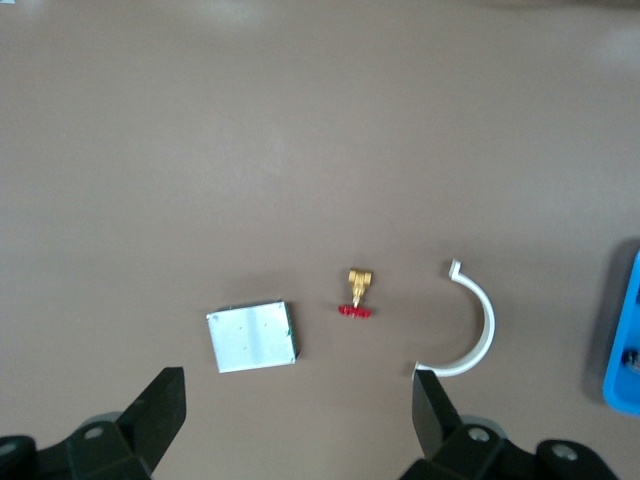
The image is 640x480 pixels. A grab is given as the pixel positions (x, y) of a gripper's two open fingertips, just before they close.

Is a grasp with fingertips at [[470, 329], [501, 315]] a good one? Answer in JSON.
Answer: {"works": true}

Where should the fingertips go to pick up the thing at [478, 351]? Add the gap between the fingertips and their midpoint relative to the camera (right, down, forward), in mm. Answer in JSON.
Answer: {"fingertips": [[475, 318], [497, 320]], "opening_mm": 33, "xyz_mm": [255, 118, 602]}

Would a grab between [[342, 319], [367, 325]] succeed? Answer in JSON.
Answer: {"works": false, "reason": "misses"}

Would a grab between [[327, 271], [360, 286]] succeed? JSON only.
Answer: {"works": false, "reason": "finger_hits_object"}

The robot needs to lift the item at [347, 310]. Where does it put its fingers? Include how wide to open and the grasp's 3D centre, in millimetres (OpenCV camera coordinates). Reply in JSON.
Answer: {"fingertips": [[346, 289], [372, 293]], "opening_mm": 41, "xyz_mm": [58, 75, 617]}

